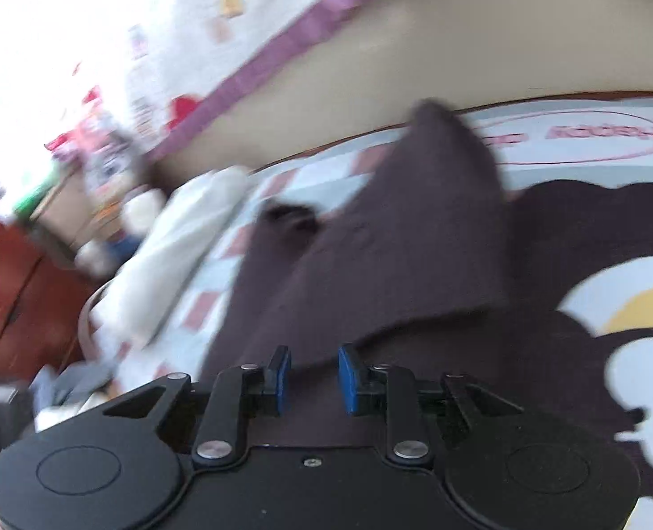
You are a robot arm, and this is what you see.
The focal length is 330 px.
Q: Check: the spot at pixel (222, 37) nearer than 8 inches to camera?
A: No.
Q: Check: the spot at pixel (478, 386) nearer than 1.6 inches to camera?
A: No.
Q: Check: the spot at pixel (91, 79) nearer than 10 inches to camera?
A: No.
Q: Check: the spot at pixel (517, 221) nearer than 5 inches to camera?
A: No.
Q: Check: the spot at pixel (198, 133) nearer than 50 inches to camera?
A: Yes.
Q: Check: the spot at pixel (345, 148) nearer than 8 inches to camera?
A: No.
